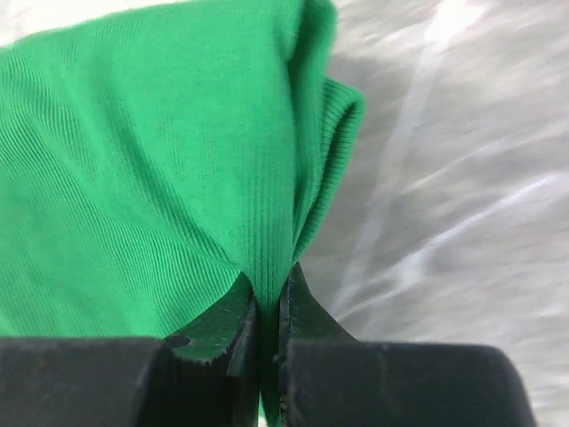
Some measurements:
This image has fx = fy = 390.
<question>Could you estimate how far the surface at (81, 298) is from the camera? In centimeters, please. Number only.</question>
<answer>18.7</answer>
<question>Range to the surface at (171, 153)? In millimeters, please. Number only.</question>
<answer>151</answer>
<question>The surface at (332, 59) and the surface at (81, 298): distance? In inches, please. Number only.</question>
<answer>6.5</answer>
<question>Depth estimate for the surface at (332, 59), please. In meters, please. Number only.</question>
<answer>0.181</answer>
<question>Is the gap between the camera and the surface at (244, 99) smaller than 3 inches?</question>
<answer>nope</answer>
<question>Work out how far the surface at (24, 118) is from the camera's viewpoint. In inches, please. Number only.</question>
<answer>6.8</answer>
